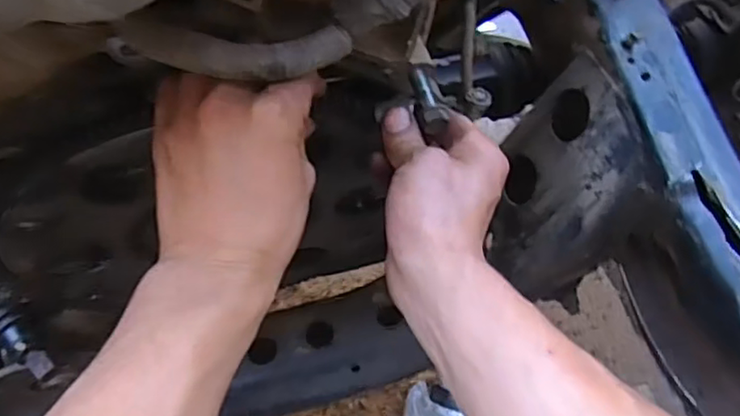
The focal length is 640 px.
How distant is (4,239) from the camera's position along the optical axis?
43.6 centimetres

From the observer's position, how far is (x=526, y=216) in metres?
0.652

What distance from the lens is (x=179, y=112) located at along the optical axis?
0.316m

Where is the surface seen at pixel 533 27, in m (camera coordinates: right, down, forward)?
(0.175, -0.192, 0.658)

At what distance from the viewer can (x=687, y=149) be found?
524mm

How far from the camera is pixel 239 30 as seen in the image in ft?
1.126

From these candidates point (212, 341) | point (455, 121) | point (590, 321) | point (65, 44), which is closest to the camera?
point (212, 341)

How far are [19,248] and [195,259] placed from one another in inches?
8.56

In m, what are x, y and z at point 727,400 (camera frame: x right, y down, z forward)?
(0.350, 0.187, 0.622)

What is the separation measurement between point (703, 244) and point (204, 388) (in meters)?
0.414

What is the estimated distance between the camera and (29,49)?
1.059 feet

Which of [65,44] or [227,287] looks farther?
[65,44]

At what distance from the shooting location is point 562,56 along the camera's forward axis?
2.050 ft

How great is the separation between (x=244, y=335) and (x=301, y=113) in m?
0.106

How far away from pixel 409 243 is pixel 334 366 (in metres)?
0.409

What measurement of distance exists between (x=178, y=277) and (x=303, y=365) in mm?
454

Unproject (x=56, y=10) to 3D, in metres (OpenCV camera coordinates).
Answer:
(-0.106, -0.067, 0.221)

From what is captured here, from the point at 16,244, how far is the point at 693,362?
59.8 cm

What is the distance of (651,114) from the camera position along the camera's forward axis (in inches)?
20.87

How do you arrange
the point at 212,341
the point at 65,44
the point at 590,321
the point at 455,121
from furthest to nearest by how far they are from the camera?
the point at 590,321, the point at 455,121, the point at 65,44, the point at 212,341

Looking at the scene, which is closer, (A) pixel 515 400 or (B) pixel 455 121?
(A) pixel 515 400

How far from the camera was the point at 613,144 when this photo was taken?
559mm
